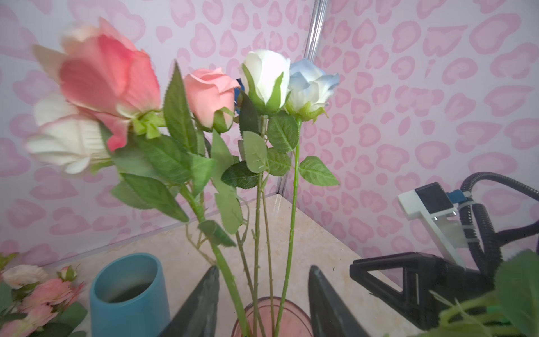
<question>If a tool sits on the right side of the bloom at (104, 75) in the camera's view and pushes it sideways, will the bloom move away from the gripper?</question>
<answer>yes</answer>
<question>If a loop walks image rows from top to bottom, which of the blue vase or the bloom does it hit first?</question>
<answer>the bloom</answer>
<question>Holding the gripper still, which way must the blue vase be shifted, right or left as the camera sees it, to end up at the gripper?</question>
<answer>right</answer>
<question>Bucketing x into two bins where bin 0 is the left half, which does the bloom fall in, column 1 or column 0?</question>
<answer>column 0</answer>
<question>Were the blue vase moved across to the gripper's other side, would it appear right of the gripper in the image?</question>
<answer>yes</answer>
